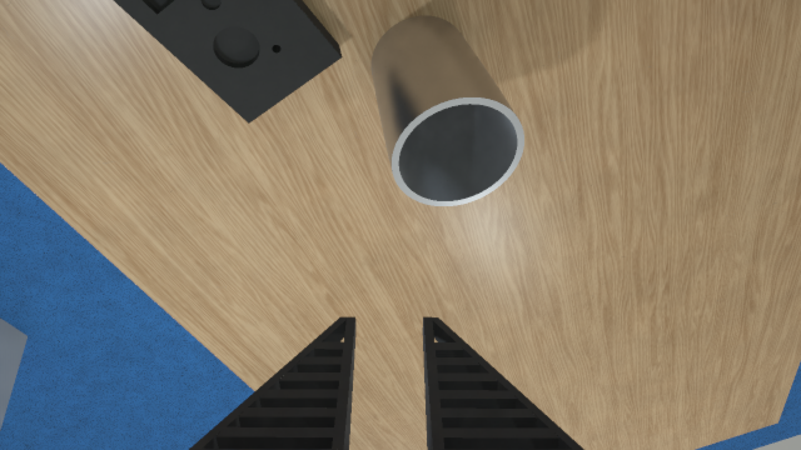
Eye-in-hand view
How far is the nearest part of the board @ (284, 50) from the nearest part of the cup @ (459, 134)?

2.6 cm

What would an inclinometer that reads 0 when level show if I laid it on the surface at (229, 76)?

0 deg

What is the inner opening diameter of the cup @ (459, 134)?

8.1 cm

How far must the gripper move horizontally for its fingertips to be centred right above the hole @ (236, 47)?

10.6 cm

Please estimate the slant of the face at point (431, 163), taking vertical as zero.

2 deg

